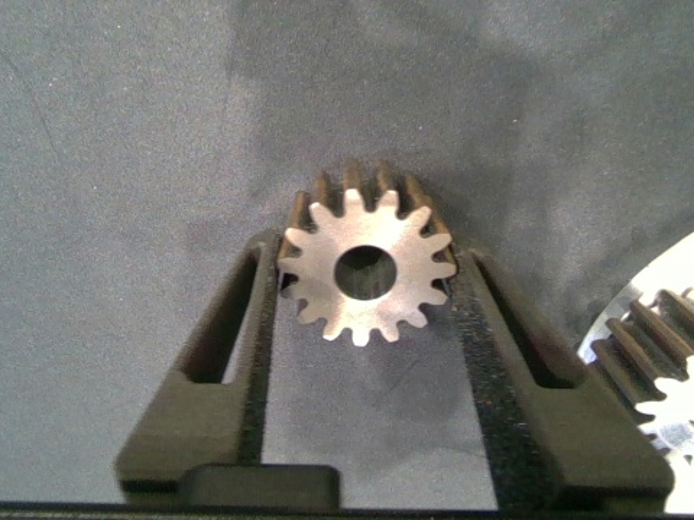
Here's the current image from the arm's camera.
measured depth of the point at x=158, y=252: 137 mm.
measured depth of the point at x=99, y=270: 139 mm.
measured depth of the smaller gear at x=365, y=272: 127 mm.
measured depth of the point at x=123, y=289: 143 mm.
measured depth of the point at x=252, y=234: 135 mm.
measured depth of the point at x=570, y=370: 82 mm.
